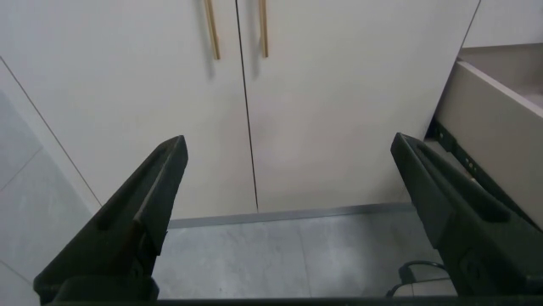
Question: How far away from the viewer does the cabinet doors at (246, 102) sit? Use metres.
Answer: 0.553 m

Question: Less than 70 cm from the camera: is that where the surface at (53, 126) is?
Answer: yep

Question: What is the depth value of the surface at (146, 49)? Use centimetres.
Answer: 46.5 cm

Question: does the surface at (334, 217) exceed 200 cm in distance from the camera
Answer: nope

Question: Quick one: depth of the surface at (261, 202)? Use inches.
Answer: 29.6 in

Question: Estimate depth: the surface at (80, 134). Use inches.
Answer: 22.0 in

